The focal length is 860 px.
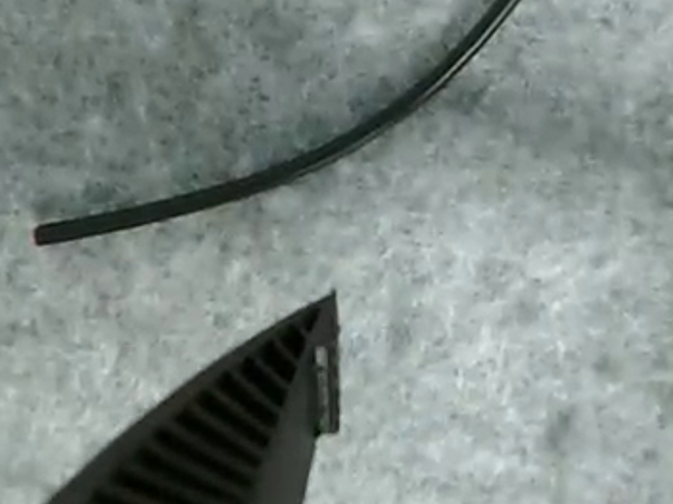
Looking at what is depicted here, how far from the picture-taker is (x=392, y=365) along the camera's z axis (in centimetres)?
15.8

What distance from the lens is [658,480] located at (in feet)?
0.512

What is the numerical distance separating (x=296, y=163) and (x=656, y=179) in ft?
0.210

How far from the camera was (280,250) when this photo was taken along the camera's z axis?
0.515 ft

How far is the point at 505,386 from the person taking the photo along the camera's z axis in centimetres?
15.6

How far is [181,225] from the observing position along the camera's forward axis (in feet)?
0.519

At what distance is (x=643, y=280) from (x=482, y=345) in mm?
31

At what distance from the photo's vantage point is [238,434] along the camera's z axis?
0.108 metres

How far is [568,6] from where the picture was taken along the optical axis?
5.90 inches

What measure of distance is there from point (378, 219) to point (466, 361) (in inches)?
1.19

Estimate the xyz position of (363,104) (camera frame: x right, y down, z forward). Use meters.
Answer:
(0.005, -0.026, 0.153)

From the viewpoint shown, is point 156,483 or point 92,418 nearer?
point 156,483

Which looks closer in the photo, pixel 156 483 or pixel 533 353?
pixel 156 483

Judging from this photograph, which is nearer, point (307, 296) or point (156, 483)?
point (156, 483)

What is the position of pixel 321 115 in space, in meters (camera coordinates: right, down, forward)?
(-0.003, -0.024, 0.154)

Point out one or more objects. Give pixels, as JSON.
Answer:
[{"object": "loose black cord", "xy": [415, 100]}]

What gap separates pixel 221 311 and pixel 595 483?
7.4cm

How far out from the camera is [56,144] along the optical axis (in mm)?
159
